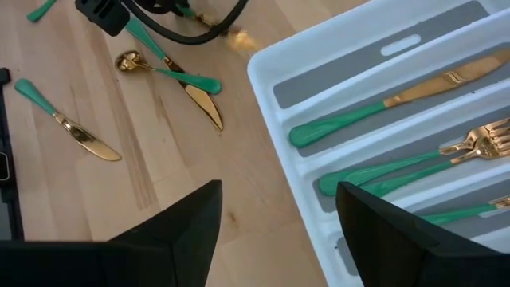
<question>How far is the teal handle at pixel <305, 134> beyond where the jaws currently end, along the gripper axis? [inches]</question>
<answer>Close to 6.3 inches.</answer>
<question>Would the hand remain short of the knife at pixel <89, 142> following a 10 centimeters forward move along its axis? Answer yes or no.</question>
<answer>Yes.</answer>
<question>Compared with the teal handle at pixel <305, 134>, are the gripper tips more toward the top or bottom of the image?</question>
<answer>The gripper tips are closer to the bottom edge than the teal handle at pixel <305, 134>.</answer>
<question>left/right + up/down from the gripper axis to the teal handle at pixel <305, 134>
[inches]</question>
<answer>Move the gripper 1.6 inches right and 1.1 inches down.</answer>
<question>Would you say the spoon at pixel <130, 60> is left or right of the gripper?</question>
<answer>The spoon at pixel <130, 60>? left.</answer>
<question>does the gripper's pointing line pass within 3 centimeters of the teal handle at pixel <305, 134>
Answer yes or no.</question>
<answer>No.</answer>
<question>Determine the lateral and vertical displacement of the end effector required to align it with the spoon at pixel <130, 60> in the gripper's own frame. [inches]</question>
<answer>The alignment correction needed for the spoon at pixel <130, 60> in the gripper's frame is 7.2 inches left and 1.6 inches up.</answer>
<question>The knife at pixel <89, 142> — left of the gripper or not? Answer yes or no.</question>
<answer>Yes.</answer>
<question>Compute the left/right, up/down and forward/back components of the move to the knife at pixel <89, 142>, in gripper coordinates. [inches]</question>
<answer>Measured from the fingertips in the gripper's frame, the knife at pixel <89, 142> lies 9.0 inches left, 2.3 inches down and 8.6 inches forward.</answer>
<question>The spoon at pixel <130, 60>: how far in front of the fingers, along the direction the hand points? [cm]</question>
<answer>Approx. 27.1 centimeters.</answer>
